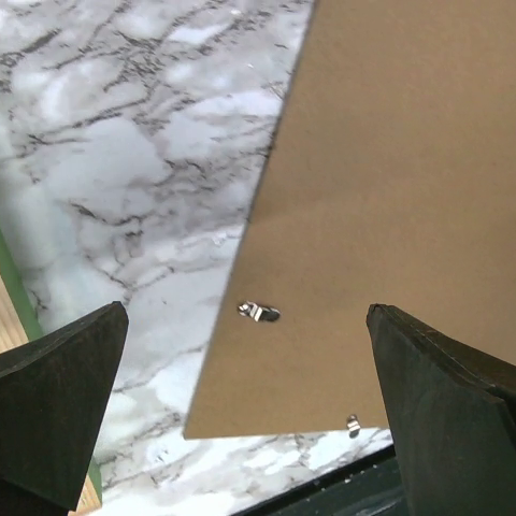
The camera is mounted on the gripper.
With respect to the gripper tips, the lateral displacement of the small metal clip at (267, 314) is 6 millimeters to the right.
